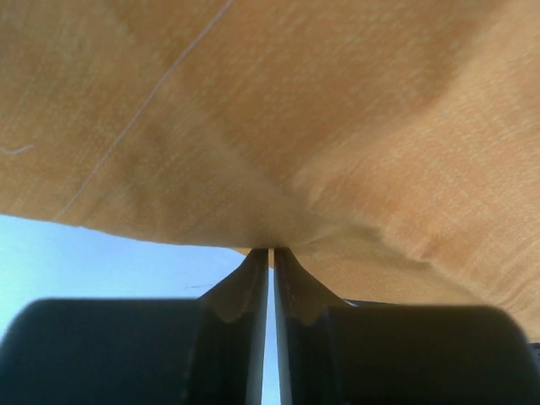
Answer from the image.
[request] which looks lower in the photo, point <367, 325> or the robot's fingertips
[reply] point <367, 325>
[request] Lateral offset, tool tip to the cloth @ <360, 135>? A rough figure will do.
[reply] 2 cm right
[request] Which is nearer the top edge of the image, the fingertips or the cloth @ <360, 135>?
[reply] the cloth @ <360, 135>
